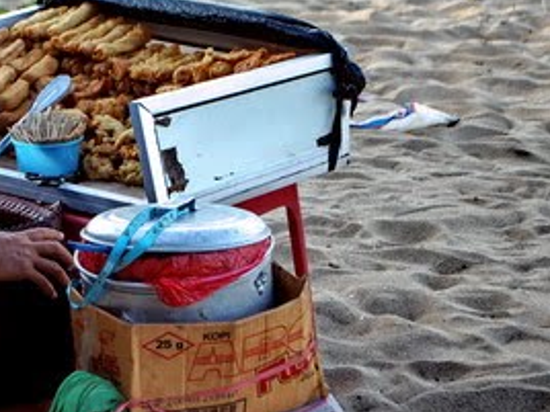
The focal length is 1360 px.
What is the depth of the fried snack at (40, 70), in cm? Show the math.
Edges: (28, 81), (56, 59)
True size ≈ 10.0 cm
Size in pixels = √((56 - 28)² + (81 - 59)²) = 36 px
Depth = focal length · true size / size in pixels = 1360 · 10.0 / 36 = 377.8 cm
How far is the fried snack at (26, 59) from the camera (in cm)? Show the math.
Edges: (14, 69), (43, 48)
True size ≈ 10.0 cm
Size in pixels = √((43 - 14)² + (69 - 48)²) = 36 px
Depth = focal length · true size / size in pixels = 1360 · 10.0 / 36 = 377.8 cm
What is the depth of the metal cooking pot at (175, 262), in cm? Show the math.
Edges: (74, 260), (272, 260)
True size ≈ 37.5 cm
Size in pixels = 272 - 74 = 198 px
Depth = focal length · true size / size in pixels = 1360 · 37.5 / 198 = 257.6 cm
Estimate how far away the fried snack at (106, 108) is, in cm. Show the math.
Edges: (74, 107), (131, 101)
True size ≈ 14.9 cm
Size in pixels = √((131 - 74)² + (107 - 101)²) = 57 px
Depth = focal length · true size / size in pixels = 1360 · 14.9 / 57 = 355.5 cm
